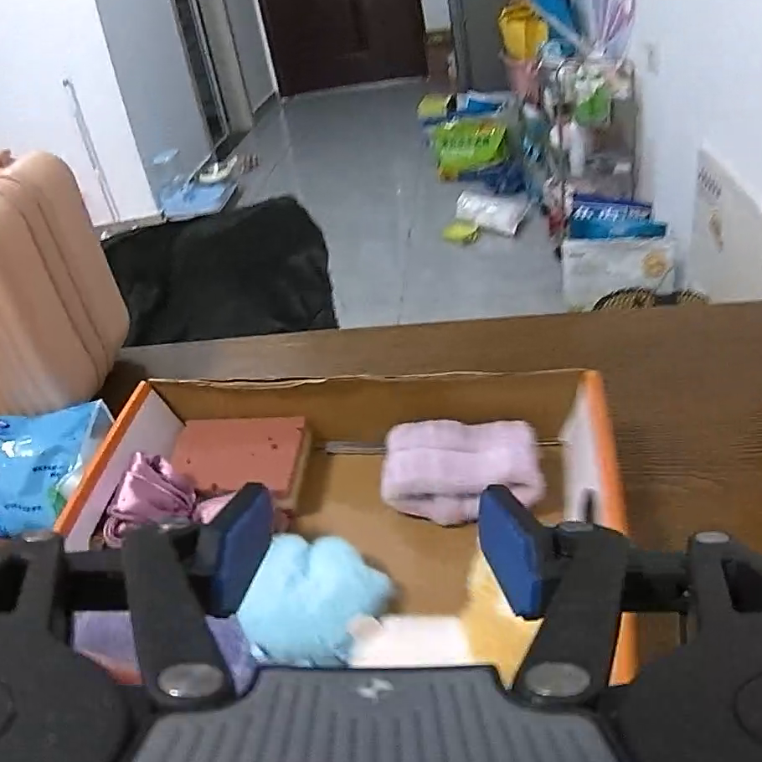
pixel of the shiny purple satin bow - column 152, row 484
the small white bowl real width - No small white bowl in this image
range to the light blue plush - 32.4 cm
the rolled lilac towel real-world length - 10.1 cm
